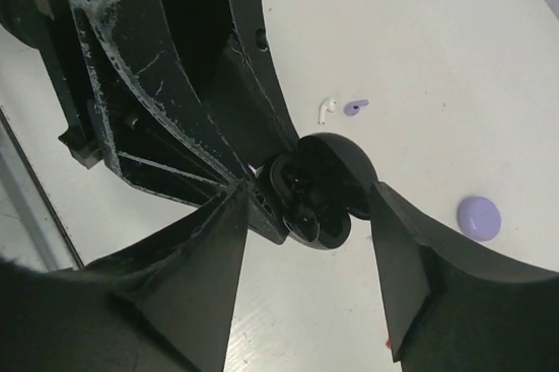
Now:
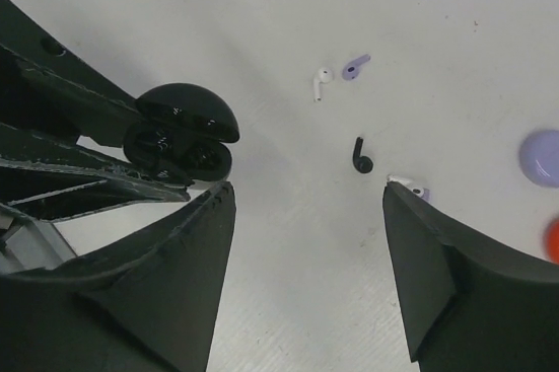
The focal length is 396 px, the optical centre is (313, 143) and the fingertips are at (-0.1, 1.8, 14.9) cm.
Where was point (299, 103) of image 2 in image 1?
[306, 122]
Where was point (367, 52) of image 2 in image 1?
[367, 98]
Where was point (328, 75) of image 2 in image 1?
[334, 106]
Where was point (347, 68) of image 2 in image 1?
[352, 105]
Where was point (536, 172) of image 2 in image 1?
[469, 226]
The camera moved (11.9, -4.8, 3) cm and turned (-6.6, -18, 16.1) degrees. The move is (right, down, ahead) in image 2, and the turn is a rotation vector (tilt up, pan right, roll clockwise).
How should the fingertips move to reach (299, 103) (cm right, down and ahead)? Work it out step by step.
In image 1: (306, 122)
Lens distortion: small
Without the rotation = (306, 122) rotated by (6.6, 18, -16.1) degrees = (420, 59)
Shift in x = 420 − 299 = 121 px
Pixels from centre = 420 − 313 = 107 px
Depth = (focal length × move right − pixels from centre × move ahead) / shift = (396 × 11.9 − 107 × 3) / 121 = (4712.4 − 321) / 121 = 4391.4 / 121 = 36.3 cm
Right of the camera = (x − centre x) × depth / focal length = (299 − 313) × 36.3 / 396 = -1.3 cm
Down from the camera = (y − centre y) × depth / focal length = (103 − 143) × 36.3 / 396 = -3.7 cm
From the fingertips = (right, down, depth) − fingertips = (-1.3, -3.7, 36.3) − (-0.1, 1.8, 14.9) = (-1.2, -5.5, 21.4) cm
Is that point where the fingertips would close? no
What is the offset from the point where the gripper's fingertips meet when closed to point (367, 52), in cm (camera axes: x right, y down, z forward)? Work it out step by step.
In image 1: (367, 98)
Lens distortion: small
Without the rotation = (367, 98) rotated by (6.6, 18, -16.1) degrees = (481, 11)
Shift in x = 481 − 367 = 114 px
Pixels from centre = 481 − 313 = 168 px
Depth = (focal length × move right − pixels from centre × move ahead) / shift = (396 × 11.9 − 168 × 3) / 114 = (4712.4 − 504) / 114 = 4208.4 / 114 = 36.9 cm
Right of the camera = (x − centre x) × depth / focal length = (367 − 313) × 36.9 / 396 = 5.0 cm
Down from the camera = (y − centre y) × depth / focal length = (52 − 143) × 36.9 / 396 = -8.5 cm
From the fingertips = (right, down, depth) − fingertips = (5.0, -8.5, 36.9) − (-0.1, 1.8, 14.9) = (5.1, -10.3, 22.0) cm
Is that point where the fingertips would close? no
